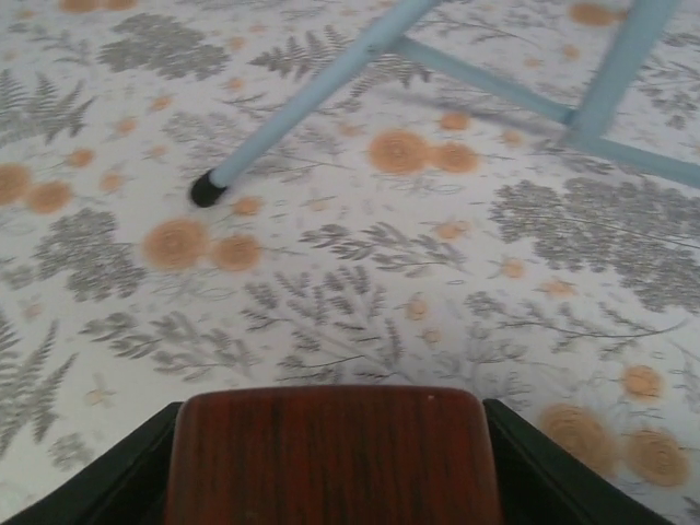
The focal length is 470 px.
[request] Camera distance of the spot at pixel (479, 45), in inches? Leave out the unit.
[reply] 16.7
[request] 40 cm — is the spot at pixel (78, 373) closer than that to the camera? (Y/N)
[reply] Y
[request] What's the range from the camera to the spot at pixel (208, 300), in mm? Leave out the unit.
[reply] 282
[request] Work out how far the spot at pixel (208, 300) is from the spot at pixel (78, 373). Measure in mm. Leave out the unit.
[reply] 82
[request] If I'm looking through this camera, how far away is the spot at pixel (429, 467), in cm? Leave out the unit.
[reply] 7.5
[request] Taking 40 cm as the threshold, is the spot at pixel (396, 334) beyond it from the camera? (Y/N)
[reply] N
